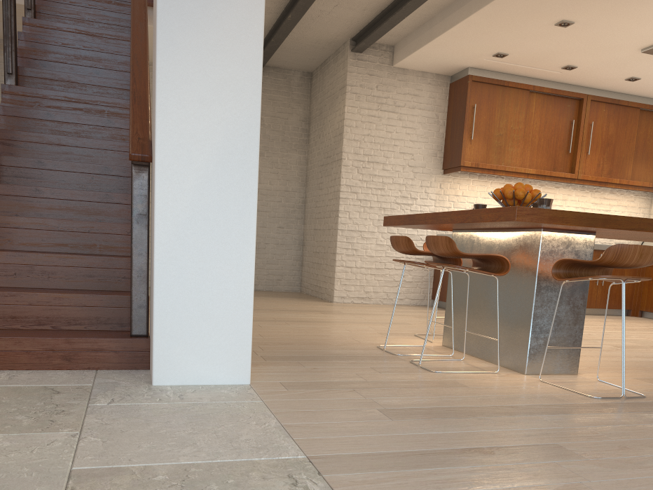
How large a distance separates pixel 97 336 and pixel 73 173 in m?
1.51

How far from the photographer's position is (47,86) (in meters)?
4.98

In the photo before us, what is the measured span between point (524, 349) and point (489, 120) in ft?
15.2

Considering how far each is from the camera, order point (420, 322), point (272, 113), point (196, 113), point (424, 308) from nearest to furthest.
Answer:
point (196, 113) → point (420, 322) → point (424, 308) → point (272, 113)

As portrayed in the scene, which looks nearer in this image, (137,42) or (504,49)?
(137,42)

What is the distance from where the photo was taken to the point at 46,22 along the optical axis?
5675mm

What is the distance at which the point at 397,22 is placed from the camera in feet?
21.3

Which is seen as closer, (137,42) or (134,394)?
(134,394)

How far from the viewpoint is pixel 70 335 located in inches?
118

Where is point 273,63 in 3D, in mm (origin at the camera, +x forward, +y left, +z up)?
(8693, 704, 2375)

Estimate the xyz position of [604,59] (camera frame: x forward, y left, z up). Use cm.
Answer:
(690, -295, 194)

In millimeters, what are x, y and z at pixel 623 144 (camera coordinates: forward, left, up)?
(8175, -3833, 1266)

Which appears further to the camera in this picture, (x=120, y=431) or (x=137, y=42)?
(x=137, y=42)

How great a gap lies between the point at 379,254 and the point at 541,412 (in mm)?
5081

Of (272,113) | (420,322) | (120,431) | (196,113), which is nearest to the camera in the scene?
(120,431)

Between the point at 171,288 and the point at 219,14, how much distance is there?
1175 mm

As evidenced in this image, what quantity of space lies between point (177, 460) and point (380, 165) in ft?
20.2

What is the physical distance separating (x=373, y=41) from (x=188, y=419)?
573cm

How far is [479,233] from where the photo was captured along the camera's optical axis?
13.5ft

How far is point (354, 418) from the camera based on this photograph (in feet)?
7.71

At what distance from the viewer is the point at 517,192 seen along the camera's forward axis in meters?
3.86

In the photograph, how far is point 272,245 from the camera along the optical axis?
8.83 meters

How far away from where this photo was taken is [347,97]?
7.50 meters
